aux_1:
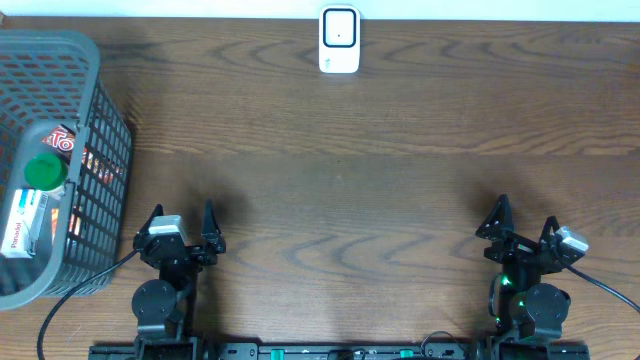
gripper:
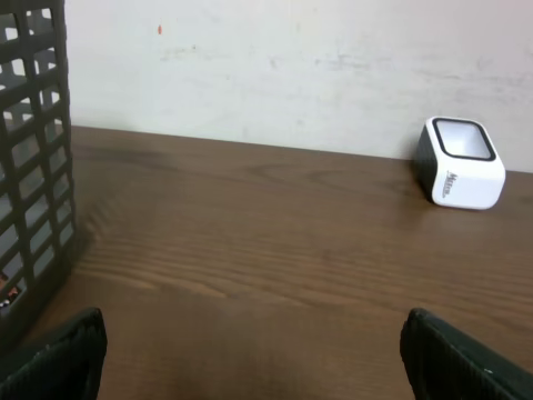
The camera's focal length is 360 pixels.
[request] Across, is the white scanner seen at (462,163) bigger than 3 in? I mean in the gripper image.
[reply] yep
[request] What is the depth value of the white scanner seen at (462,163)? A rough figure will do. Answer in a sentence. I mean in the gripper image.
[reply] It's roughly 18 in from the lens.
